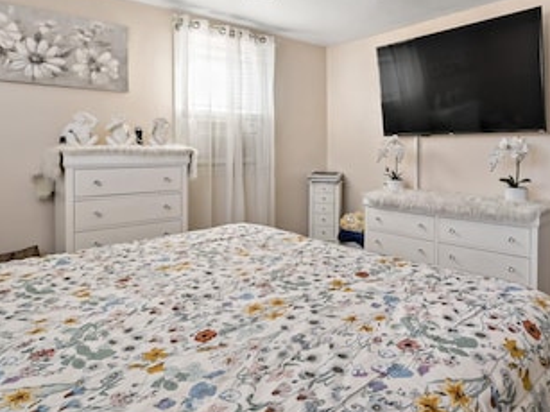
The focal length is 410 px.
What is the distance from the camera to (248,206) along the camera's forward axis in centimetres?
399

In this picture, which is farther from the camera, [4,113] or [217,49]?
[217,49]

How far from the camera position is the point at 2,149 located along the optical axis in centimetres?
297

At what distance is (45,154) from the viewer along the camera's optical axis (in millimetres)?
2970

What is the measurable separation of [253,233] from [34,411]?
4.75 ft

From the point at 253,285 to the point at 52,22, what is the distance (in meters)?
2.58

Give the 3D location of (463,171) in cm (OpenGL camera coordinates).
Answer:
(163, 31, -322)

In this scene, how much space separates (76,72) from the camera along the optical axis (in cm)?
309

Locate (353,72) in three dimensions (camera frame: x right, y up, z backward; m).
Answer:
(0.87, 1.43, -4.07)

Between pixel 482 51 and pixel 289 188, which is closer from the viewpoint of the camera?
pixel 482 51

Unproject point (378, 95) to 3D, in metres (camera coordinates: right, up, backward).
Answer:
(1.07, 1.12, -3.85)

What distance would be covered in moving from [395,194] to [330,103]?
157 centimetres

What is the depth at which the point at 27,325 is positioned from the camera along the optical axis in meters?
1.28

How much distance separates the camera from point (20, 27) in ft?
9.44

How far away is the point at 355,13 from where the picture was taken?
3.17 meters

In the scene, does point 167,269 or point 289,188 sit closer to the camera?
point 167,269

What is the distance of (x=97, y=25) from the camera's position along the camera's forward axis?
3110mm

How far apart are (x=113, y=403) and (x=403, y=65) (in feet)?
11.0

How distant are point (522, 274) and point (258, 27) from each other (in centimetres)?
305

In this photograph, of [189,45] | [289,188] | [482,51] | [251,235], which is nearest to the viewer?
[251,235]

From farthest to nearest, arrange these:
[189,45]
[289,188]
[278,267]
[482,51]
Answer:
[289,188] → [189,45] → [482,51] → [278,267]

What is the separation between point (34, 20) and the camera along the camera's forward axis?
2908 millimetres

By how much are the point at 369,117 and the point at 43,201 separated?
282 cm
